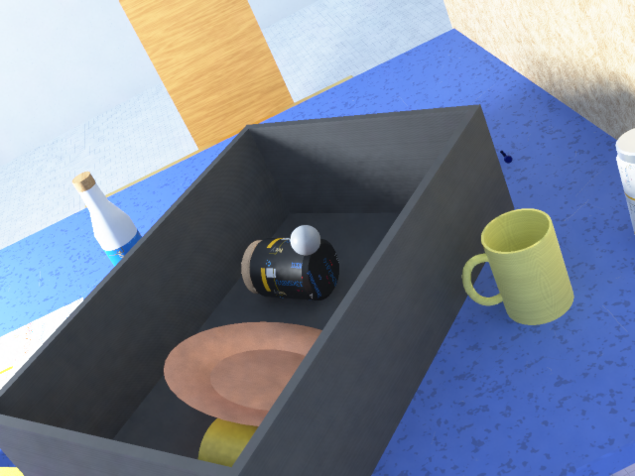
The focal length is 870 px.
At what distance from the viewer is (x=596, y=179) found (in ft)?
3.887

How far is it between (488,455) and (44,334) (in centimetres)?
78.6

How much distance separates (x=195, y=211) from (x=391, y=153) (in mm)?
293

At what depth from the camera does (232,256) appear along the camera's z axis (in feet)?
4.323

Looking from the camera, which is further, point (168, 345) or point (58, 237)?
point (58, 237)

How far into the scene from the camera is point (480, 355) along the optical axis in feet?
3.290

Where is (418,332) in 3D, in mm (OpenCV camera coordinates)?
(116, 109, 998)

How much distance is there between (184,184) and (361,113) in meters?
0.369

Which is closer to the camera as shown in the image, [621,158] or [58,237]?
[621,158]

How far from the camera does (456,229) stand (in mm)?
1071

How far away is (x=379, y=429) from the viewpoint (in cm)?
93.5

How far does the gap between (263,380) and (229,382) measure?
0.131 feet

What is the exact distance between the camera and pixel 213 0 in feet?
7.950

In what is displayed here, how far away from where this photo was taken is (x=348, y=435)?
88.8 centimetres

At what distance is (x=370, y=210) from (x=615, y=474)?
695mm

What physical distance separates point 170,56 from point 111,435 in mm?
1548

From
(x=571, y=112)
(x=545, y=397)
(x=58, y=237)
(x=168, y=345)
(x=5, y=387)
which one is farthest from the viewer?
(x=58, y=237)

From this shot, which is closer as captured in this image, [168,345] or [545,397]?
[545,397]

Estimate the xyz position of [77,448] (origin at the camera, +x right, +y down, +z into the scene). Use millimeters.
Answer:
(-245, 216, 889)

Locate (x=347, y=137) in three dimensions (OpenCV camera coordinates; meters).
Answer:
(0.044, -0.145, 1.253)

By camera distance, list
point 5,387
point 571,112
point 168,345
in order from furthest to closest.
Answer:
1. point 571,112
2. point 168,345
3. point 5,387

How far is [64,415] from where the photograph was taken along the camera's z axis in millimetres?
1076

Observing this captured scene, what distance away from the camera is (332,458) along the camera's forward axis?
86.7 cm
